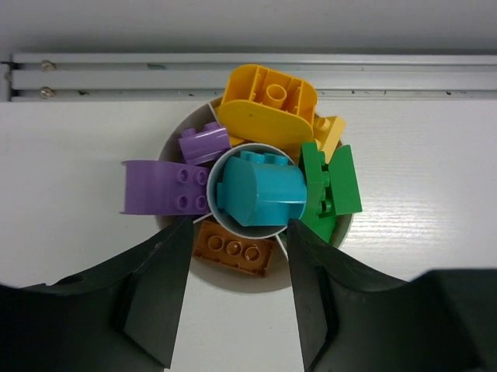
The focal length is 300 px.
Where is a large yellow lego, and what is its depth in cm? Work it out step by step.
Location: (268, 105)
Opposite edges: (223, 96), (314, 117)
Apparent size = sqrt((314 - 223)**2 + (117 - 96)**2) = 93 px
True size ~ 6.0 cm
Distance from the camera = focal length * true size / apparent size = 300 * 6.0 / 93 = 19.4 cm
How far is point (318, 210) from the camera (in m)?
0.20
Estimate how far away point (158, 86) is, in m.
0.33
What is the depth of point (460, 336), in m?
0.03
